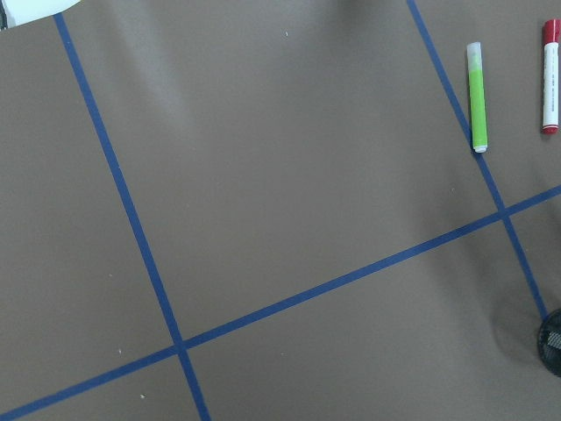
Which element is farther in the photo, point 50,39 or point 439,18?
point 439,18

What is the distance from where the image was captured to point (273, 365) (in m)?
0.447

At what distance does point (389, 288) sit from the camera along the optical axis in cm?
46.6

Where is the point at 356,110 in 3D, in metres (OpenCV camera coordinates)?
(0.090, -0.120, 0.483)

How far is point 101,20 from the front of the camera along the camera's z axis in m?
0.468

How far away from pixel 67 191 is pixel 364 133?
1.121 feet

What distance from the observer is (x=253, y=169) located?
0.465m

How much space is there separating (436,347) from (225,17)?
0.455 m

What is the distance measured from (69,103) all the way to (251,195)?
0.227m

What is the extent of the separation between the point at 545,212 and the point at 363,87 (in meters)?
0.268

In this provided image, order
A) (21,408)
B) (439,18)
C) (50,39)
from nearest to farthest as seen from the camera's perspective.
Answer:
1. (21,408)
2. (50,39)
3. (439,18)

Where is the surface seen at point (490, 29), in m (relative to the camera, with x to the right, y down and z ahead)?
(0.263, -0.229, 0.508)

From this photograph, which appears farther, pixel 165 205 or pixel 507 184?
pixel 507 184

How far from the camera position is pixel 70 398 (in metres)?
0.425

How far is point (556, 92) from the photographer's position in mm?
495

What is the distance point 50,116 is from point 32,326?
22.9 cm

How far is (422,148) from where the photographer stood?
48.5cm

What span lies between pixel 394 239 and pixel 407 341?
0.117 m

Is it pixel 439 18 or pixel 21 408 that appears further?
pixel 439 18

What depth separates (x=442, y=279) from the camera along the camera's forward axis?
1.548 ft

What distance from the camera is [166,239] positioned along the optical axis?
1.475ft

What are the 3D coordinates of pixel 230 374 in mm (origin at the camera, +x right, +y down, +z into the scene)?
(-55, 176, 442)

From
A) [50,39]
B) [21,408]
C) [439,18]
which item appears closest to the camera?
[21,408]
